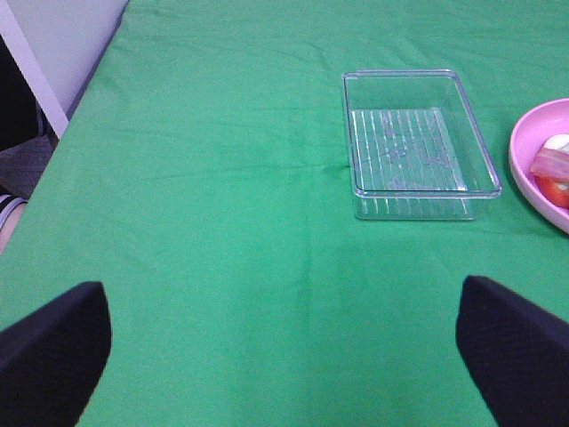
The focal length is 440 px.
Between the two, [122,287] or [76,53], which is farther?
[76,53]

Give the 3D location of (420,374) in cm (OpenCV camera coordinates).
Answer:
(10.8, 14.1, 34.5)

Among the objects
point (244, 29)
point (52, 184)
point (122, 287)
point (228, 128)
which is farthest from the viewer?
point (244, 29)

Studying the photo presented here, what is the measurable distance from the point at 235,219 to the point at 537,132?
0.352 m

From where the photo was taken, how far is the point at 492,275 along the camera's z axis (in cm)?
40.0

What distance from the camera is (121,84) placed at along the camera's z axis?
0.591 metres

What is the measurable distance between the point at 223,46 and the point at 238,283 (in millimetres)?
391

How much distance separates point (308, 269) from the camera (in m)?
0.405

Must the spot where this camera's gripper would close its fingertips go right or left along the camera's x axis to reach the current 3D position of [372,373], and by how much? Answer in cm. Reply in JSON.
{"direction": "right", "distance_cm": 7.1}

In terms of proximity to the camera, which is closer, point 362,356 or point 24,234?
point 362,356

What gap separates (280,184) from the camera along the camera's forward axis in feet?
1.552

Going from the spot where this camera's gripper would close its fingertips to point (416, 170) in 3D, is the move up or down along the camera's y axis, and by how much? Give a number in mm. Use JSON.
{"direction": "up", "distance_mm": 58}

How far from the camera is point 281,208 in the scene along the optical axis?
45.2 cm

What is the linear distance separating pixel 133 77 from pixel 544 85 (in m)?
0.543

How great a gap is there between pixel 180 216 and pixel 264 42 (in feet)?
1.085

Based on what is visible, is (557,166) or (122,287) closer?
(122,287)

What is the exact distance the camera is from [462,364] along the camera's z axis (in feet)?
1.149

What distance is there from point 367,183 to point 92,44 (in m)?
0.449

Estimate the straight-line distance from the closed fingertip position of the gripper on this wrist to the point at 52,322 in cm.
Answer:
5.6

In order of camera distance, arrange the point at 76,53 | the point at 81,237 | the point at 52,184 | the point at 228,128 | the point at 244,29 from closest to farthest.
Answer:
1. the point at 81,237
2. the point at 52,184
3. the point at 228,128
4. the point at 76,53
5. the point at 244,29

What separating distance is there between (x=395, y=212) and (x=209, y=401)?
0.807 feet

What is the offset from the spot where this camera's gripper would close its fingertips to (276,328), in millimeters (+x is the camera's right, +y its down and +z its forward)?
(-5, 82, 250)

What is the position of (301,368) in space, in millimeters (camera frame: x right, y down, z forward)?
(15, 138, 350)

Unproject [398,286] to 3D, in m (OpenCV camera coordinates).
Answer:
(0.104, 0.083, 0.394)

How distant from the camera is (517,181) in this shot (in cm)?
45.1

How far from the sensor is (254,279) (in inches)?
15.75

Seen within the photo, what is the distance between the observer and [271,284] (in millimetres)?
397
